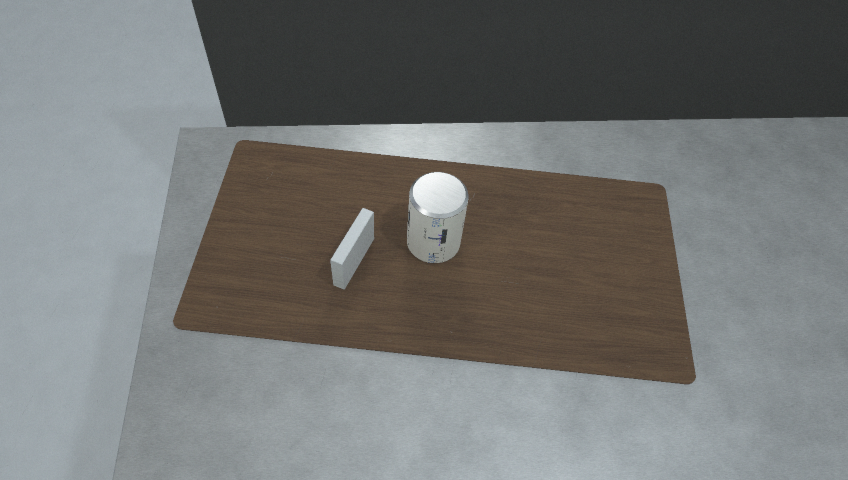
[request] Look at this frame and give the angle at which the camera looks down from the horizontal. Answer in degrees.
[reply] 55
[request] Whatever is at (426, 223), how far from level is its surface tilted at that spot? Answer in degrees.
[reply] 90
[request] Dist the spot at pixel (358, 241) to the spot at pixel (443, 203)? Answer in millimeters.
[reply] 121
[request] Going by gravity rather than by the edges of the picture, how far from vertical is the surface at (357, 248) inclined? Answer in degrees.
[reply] 1
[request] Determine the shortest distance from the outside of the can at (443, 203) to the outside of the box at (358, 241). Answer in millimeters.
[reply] 45
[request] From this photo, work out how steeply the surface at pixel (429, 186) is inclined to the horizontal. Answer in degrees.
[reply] 0
